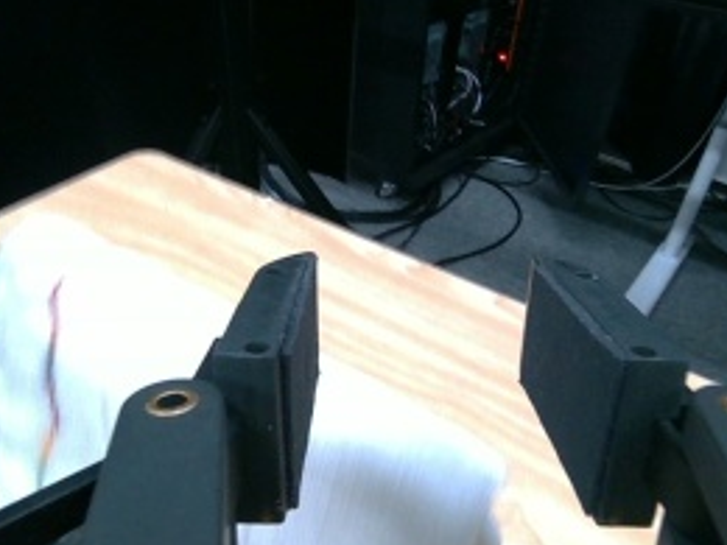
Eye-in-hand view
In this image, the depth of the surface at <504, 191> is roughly 1.9 m.
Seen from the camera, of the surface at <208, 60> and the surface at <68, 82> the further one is the surface at <208, 60>.
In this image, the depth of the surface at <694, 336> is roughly 1.4 m.
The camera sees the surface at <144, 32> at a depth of 1.3 m.
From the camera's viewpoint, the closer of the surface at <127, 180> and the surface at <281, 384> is the surface at <281, 384>.
